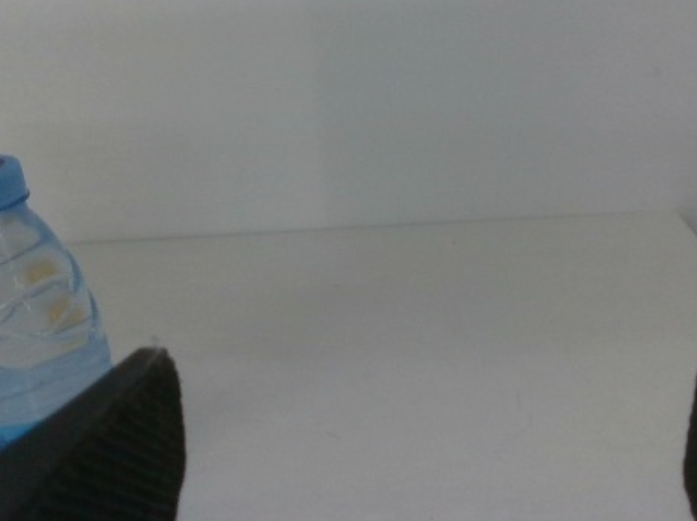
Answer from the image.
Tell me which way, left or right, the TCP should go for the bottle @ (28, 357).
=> Should be left.
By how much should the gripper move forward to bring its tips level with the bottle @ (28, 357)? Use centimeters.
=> Approximately 19.5 cm.
